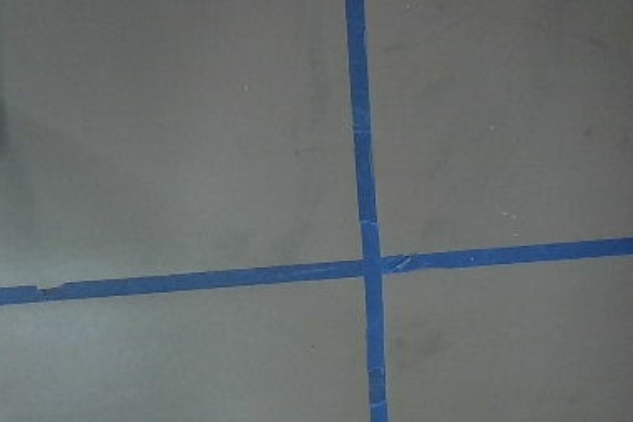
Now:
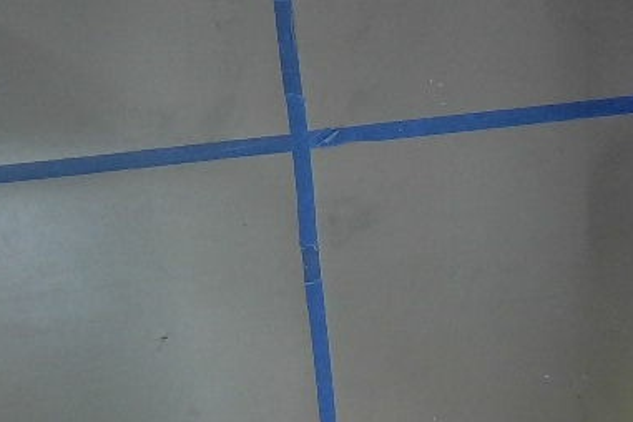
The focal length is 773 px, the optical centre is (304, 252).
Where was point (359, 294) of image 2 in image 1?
[424, 418]
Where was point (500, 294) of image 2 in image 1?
[565, 421]
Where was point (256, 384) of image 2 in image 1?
out of view
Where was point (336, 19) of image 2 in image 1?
[413, 151]
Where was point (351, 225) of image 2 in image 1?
[419, 349]
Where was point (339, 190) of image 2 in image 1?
[409, 315]
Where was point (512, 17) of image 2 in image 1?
[586, 154]
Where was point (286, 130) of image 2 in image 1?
[359, 255]
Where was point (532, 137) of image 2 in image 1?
[601, 269]
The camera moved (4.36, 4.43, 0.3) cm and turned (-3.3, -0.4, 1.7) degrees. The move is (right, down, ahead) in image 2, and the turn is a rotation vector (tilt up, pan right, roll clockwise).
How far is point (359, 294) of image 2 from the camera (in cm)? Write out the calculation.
Same point in image 1: (424, 418)
Lens distortion: small
With the camera's turn undone = (424, 418) rotated by (3.3, 0.4, -1.7) degrees = (432, 368)
Disparity in y = 368 − 294 = 74 px
Pixels from centre = 368 − 252 = 116 px
Depth = (focal length × move down − pixels from centre × move ahead) / disparity = (773 × 4.43 − 116 × 0.3) / 74 = (3424.39 − 34.8) / 74 = 3389.59 / 74 = 45.8 cm
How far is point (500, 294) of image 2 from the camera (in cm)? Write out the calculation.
Same point in image 1: (565, 421)
Lens distortion: small
With the camera's turn undone = (565, 421) rotated by (3.3, 0.4, -1.7) degrees = (572, 367)
Disparity in y = 367 − 294 = 73 px
Pixels from centre = 367 − 252 = 115 px
Depth = (focal length × move down − pixels from centre × move ahead) / disparity = (773 × 4.43 − 115 × 0.3) / 73 = (3424.39 − 34.5) / 73 = 3389.89 / 73 = 46.4 cm
